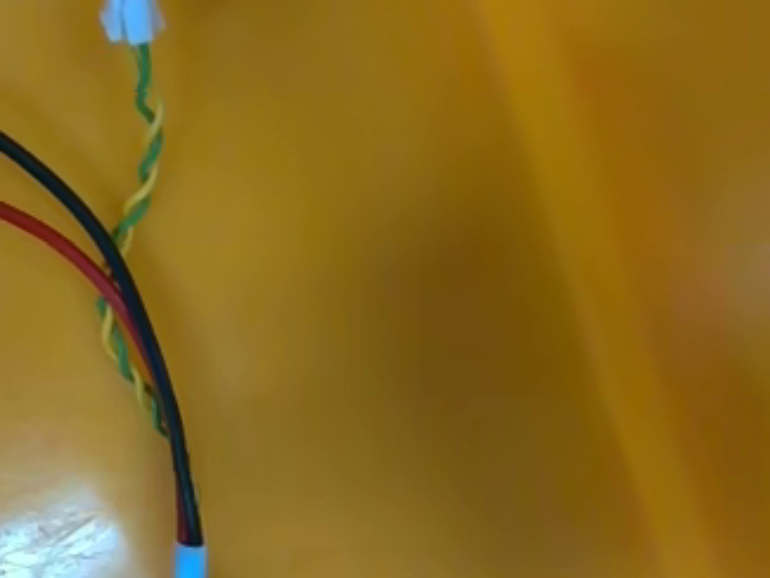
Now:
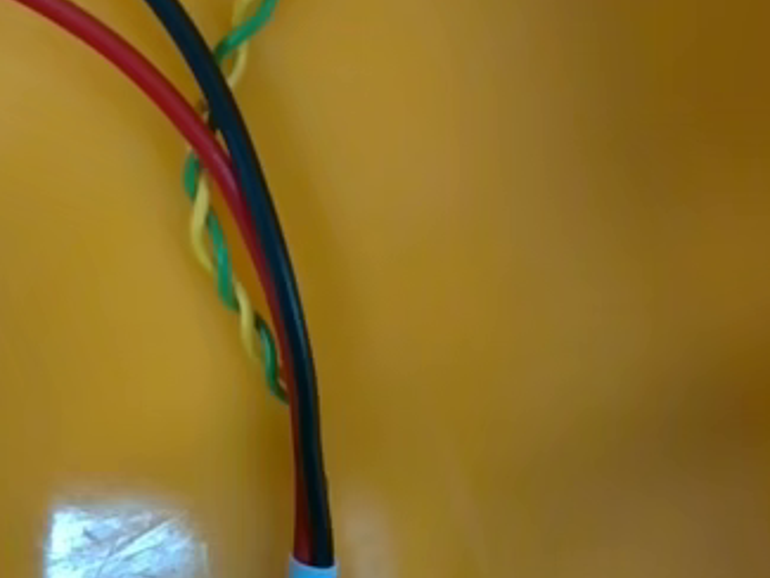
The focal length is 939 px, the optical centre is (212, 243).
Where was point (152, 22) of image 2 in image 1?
[74, 221]
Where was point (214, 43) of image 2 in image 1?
[112, 229]
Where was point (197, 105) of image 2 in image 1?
[102, 265]
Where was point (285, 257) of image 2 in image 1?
[159, 354]
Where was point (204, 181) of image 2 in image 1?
[109, 307]
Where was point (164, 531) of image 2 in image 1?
[93, 526]
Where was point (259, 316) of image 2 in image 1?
[147, 385]
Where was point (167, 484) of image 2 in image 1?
[93, 494]
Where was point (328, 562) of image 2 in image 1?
[199, 542]
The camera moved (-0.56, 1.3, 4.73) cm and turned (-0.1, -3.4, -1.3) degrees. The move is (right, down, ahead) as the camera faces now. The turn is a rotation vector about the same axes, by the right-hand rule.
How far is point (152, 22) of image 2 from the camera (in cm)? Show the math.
Same point in image 1: (74, 221)
Lens distortion: small
Corrected for the turn = (74, 221) rotated by (0.1, 3.4, 1.3) degrees = (131, 217)
Shift in y = 217 − 22 = 195 px
Pixels from centre = 217 − 243 = -26 px
Depth = (focal length × move down − pixels from centre × move ahead) / shift = (939 × 1.3 − (-26) × 4.73) / 195 = (1220.7 − (-122.98)) / 195 = 1343.68 / 195 = 6.9 cm
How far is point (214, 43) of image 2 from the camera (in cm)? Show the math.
Same point in image 1: (112, 229)
Lens distortion: small
Corrected for the turn = (112, 229) rotated by (0.1, 3.4, 1.3) degrees = (168, 226)
Shift in y = 226 − 43 = 183 px
Pixels from centre = 226 − 243 = -17 px
Depth = (focal length × move down − pixels from centre × move ahead) / shift = (939 × 1.3 − (-17) × 4.73) / 183 = (1220.7 − (-80.41)) / 183 = 1301.11 / 183 = 7.1 cm
